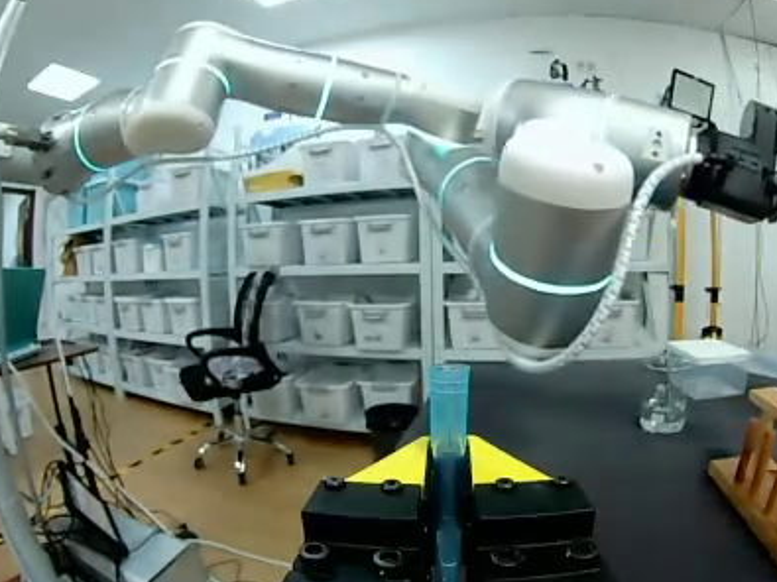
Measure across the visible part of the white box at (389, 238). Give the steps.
Real size ≈ 29.0 cm
Edge pixels: (358, 238), (416, 238)
Apparent size = 416 - 358 = 58 px
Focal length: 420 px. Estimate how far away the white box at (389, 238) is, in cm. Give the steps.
Depth = focal length · real size / apparent size = 420 · 29.0 / 58 = 210.0 cm
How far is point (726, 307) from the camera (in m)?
2.177
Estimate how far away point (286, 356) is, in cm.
240.5
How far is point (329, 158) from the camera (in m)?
2.033
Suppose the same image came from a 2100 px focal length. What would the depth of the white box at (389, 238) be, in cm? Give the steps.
Depth = focal length · real size / apparent size = 2100 · 29.0 / 58 = 1050.0 cm
